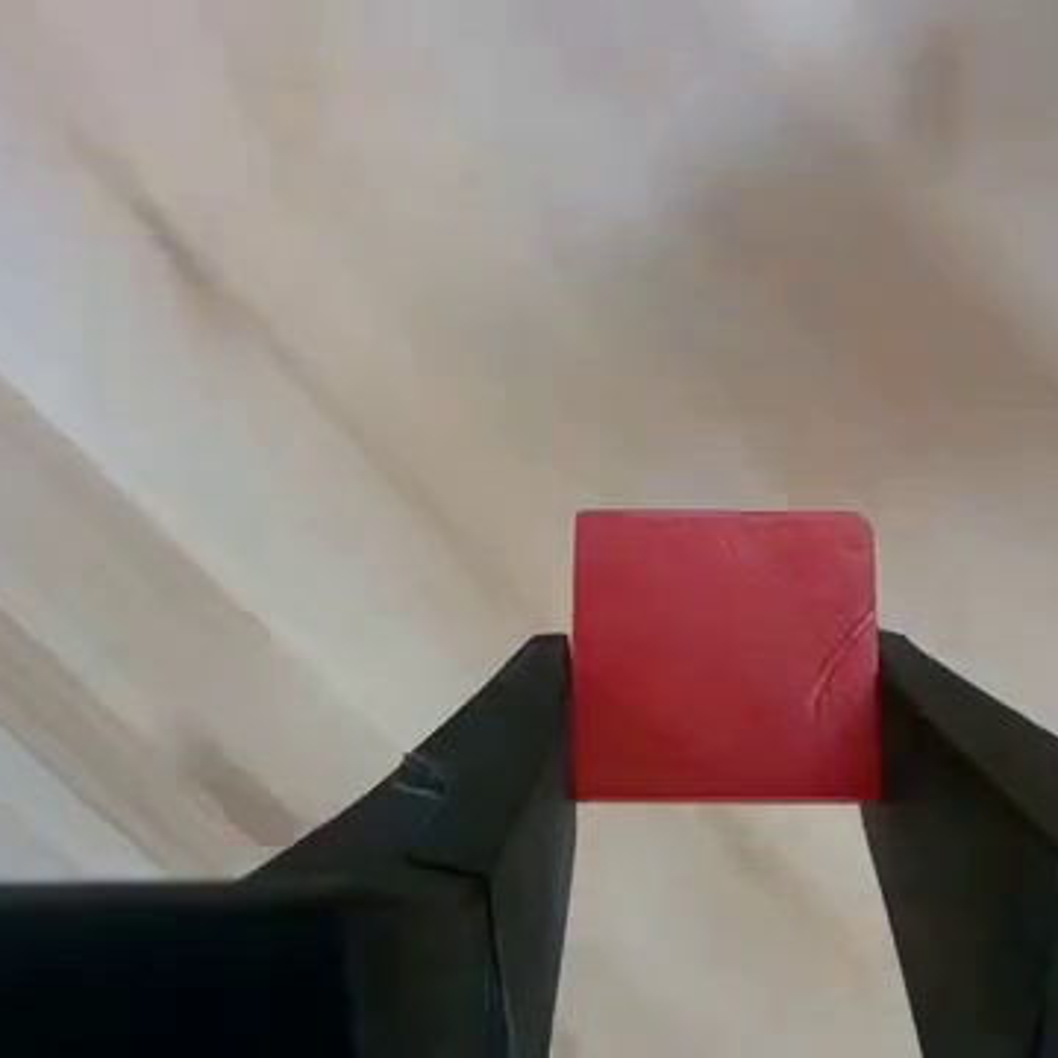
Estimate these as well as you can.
From the image, the width of the red block at <727, 659> is estimated at 1.1 inches.
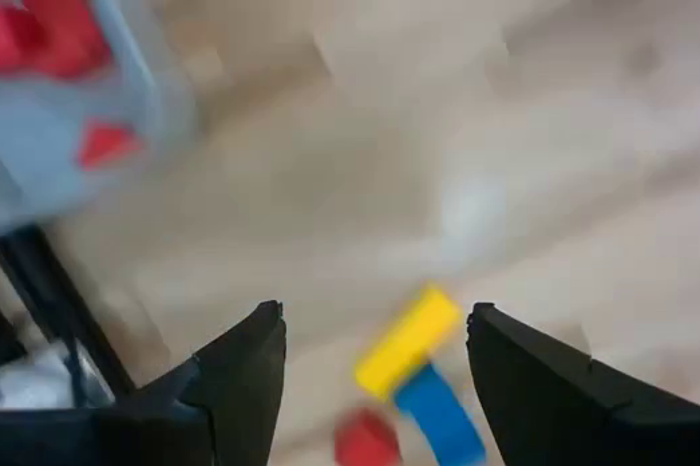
From the image, the width of the yellow block at <424, 326> is estimated at 1.1 inches.
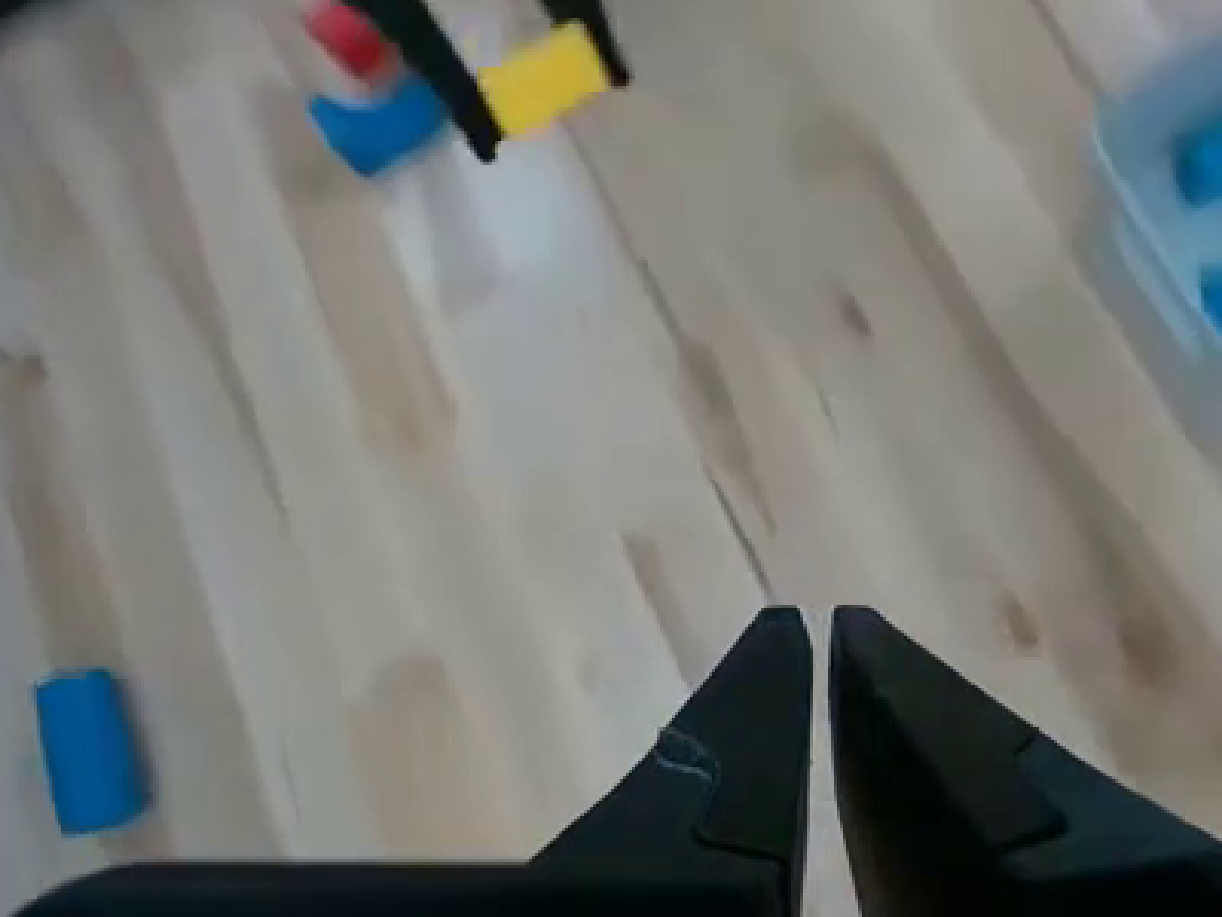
From the image, the width of the yellow bar block at <551, 77> is estimated at 0.7 inches.
